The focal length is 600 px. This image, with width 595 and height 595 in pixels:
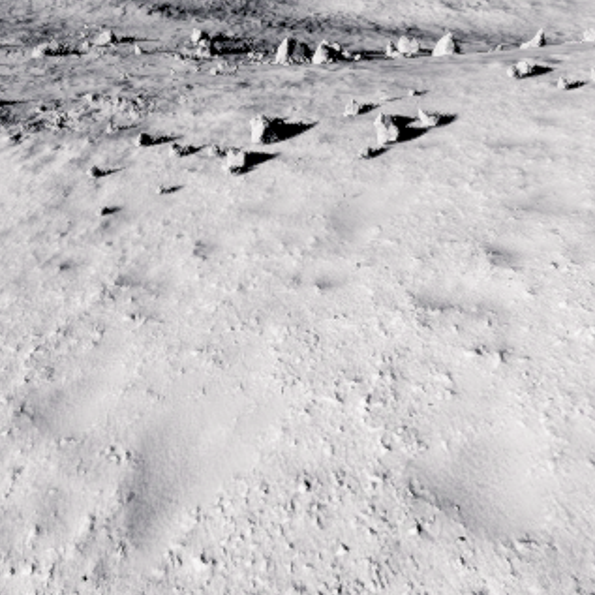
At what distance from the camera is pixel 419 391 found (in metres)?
5.53

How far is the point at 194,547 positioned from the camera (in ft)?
16.5

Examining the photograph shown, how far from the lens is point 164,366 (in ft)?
22.2

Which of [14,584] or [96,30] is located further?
[96,30]

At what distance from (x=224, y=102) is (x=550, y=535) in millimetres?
15058

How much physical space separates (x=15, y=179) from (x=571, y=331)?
479 inches

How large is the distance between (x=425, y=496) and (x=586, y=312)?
237cm

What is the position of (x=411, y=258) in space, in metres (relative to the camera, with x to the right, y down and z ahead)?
(1.39, -0.50, 7.16)

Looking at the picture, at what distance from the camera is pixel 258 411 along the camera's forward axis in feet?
19.4

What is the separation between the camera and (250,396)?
6102mm

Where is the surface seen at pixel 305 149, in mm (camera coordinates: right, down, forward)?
(158, -2895, 11311)

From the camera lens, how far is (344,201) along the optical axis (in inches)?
351

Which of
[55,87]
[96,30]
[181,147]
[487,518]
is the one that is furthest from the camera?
[96,30]

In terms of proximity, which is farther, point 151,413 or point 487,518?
point 151,413

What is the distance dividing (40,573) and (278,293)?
3.38 meters

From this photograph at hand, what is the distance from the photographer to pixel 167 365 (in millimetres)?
6786

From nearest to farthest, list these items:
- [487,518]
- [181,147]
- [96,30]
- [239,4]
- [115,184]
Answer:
[487,518] < [115,184] < [181,147] < [96,30] < [239,4]

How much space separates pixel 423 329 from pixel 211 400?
2.17 metres

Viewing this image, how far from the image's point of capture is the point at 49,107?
20994 mm

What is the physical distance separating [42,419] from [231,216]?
403cm

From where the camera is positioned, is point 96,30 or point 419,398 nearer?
point 419,398

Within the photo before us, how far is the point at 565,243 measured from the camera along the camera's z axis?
6.55 meters

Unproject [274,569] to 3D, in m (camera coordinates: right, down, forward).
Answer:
(-0.12, 1.83, 4.70)
